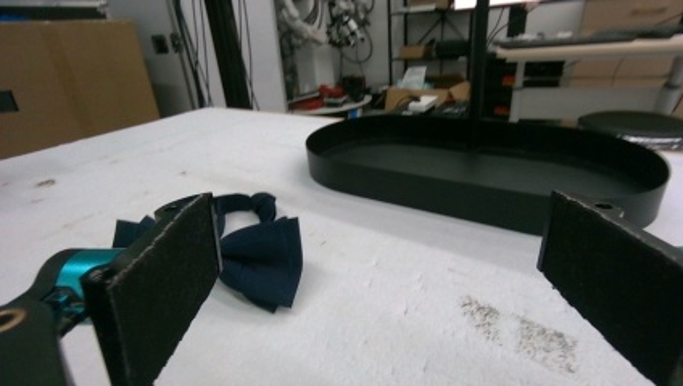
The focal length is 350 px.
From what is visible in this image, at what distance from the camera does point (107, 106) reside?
1737 mm

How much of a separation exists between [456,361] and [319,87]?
10.492 feet

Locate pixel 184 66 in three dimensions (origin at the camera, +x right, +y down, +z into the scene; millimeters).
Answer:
(-902, -726, 2008)

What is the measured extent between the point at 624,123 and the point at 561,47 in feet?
1.152

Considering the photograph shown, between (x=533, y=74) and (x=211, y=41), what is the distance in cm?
184.0

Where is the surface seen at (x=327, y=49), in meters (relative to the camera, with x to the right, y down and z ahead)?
(-0.122, -1.321, 3.213)

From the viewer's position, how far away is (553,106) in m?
1.655

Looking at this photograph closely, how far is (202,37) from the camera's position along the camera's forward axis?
4.769ft

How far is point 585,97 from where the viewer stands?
5.209ft

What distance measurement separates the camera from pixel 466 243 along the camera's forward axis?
0.226m

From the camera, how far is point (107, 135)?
1.873 ft

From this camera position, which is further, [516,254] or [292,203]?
[292,203]

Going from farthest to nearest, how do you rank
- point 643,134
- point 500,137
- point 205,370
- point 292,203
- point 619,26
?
point 619,26, point 643,134, point 500,137, point 292,203, point 205,370

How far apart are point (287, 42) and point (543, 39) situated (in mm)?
2163

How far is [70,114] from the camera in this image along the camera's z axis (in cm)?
162.3

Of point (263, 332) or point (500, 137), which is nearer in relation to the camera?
point (263, 332)

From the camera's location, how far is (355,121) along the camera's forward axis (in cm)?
41.3
